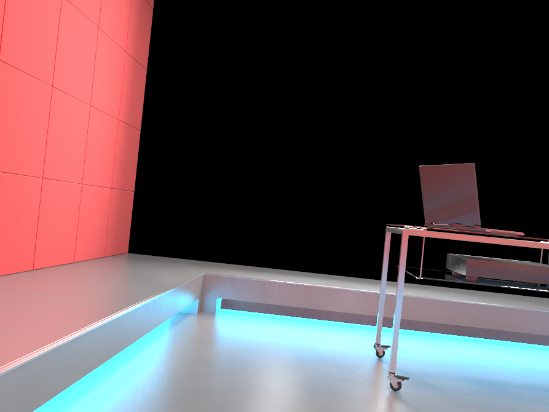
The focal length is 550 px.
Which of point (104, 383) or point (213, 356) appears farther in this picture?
point (213, 356)

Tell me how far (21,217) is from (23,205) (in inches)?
2.5

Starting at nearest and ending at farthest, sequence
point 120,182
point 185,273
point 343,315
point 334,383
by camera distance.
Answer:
point 334,383
point 185,273
point 343,315
point 120,182

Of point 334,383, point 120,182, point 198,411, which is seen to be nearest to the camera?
point 198,411

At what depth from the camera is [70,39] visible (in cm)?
311

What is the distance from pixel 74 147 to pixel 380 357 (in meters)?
2.14

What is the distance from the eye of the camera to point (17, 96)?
263 centimetres

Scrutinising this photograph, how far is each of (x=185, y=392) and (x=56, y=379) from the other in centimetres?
57

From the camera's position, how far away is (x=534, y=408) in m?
2.23

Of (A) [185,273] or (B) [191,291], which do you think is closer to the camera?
(B) [191,291]

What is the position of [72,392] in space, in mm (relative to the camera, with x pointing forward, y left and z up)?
(1879, 695, -643)

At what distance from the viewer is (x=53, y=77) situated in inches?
117

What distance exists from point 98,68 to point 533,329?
322 centimetres

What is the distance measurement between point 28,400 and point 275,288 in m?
2.22

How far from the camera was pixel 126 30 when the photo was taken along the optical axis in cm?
393

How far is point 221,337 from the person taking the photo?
291cm

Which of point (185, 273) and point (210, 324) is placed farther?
point (185, 273)

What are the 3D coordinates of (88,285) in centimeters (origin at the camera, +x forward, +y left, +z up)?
(264, 90, -38)

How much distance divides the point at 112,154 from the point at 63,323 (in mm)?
2271

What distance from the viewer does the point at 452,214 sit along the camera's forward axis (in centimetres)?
242

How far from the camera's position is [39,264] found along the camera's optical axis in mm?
3009

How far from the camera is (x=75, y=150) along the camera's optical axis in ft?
10.9

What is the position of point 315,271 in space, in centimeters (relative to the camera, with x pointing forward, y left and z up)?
(431, -32, -52)
